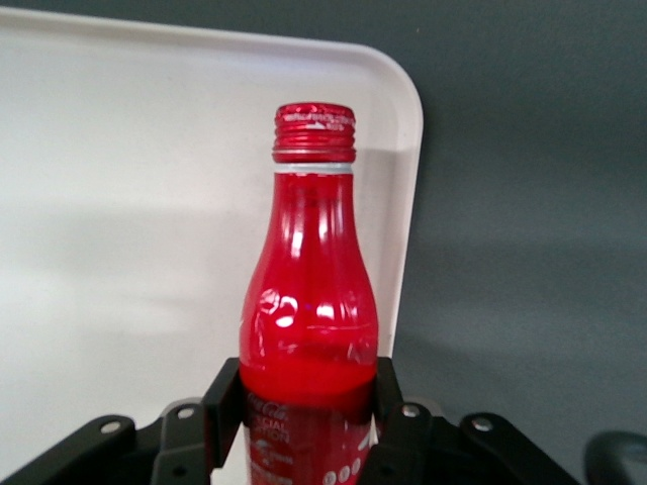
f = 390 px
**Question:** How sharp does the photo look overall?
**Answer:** Slightly soft and grainy

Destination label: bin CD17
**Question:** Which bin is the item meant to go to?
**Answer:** It should go to bin CD17.

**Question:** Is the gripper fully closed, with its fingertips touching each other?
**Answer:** No, there is a gap between its fingertips.

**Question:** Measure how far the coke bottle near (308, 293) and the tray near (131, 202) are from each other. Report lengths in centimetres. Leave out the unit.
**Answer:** 13.1

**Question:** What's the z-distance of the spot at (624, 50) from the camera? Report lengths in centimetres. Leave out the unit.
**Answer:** 18.8

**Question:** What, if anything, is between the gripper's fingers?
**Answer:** A red bottle

